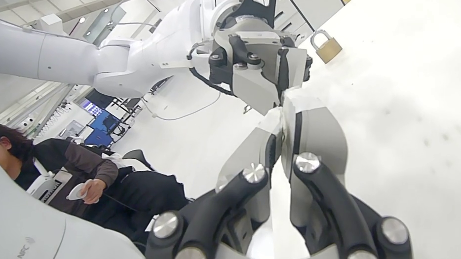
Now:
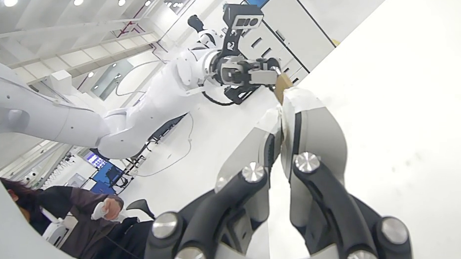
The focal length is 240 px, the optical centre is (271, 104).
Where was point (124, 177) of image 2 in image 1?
[121, 126]
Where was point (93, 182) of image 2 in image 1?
[90, 129]
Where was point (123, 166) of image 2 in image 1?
[120, 115]
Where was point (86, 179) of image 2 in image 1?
[83, 126]
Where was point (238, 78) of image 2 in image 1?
moved
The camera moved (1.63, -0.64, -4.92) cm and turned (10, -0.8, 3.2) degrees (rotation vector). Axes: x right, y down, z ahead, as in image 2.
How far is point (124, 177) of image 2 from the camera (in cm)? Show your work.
Match in image 1: (121, 126)
Lens distortion: too large to triangulate
Depth ≈ 533.2 cm
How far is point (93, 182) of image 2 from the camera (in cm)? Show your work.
Match in image 1: (90, 129)
Lens distortion: too large to triangulate
Depth ≈ 552.9 cm
